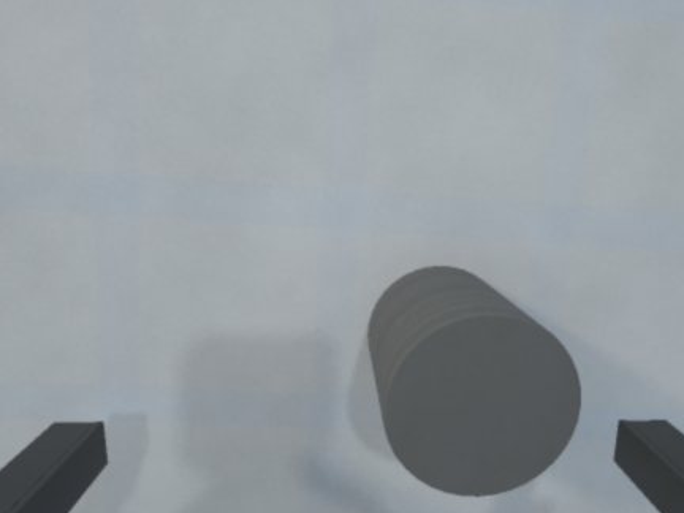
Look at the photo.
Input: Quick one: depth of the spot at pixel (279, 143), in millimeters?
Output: 117
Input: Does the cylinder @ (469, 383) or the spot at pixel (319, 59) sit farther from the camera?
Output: spot at pixel (319, 59)
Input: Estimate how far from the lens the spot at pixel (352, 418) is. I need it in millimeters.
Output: 133
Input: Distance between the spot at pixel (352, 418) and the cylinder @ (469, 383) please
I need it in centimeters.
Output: 5.6
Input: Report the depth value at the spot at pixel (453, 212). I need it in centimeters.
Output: 12.1
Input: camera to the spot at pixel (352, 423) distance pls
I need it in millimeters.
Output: 134
